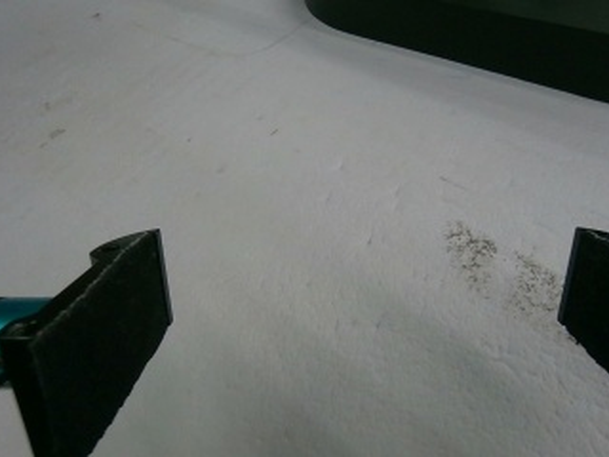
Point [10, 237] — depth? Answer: approx. 7.5in
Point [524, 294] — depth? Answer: approx. 5.3in
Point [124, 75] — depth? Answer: approx. 10.3in
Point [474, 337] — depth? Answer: approx. 5.0in
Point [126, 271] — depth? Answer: approx. 3.1in
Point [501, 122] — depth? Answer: approx. 7.2in
